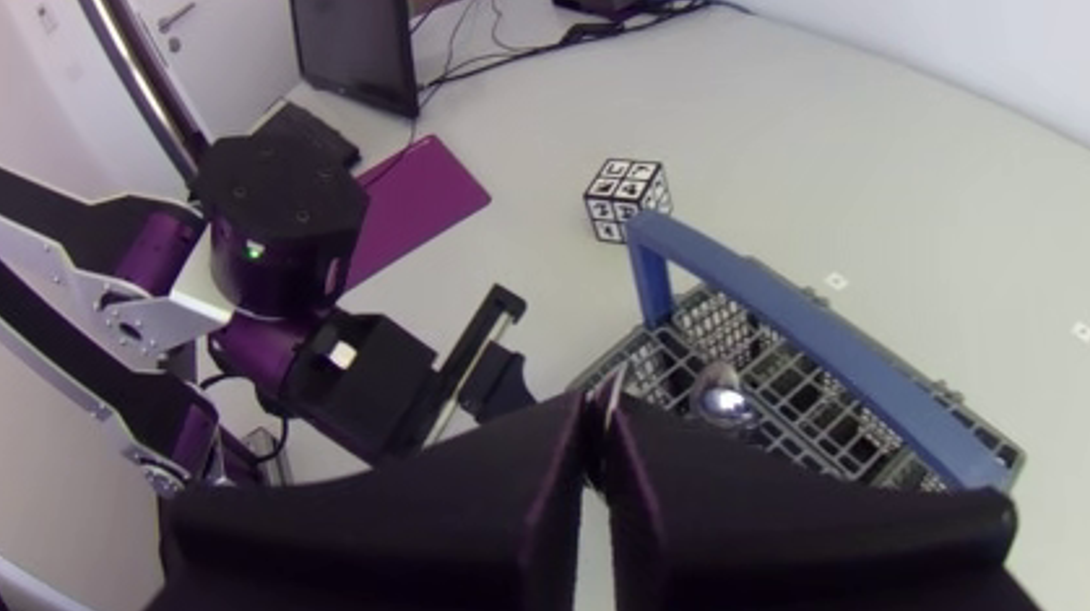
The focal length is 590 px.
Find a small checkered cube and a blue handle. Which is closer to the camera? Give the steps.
Small checkered cube: pixel (630, 185), depth ≈ 55.4 cm
Blue handle: pixel (664, 240), depth ≈ 26.9 cm
Depths: 26.9 < 55.4
Answer: blue handle
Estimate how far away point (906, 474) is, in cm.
24.6
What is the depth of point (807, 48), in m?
0.794
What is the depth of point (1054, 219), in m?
0.460
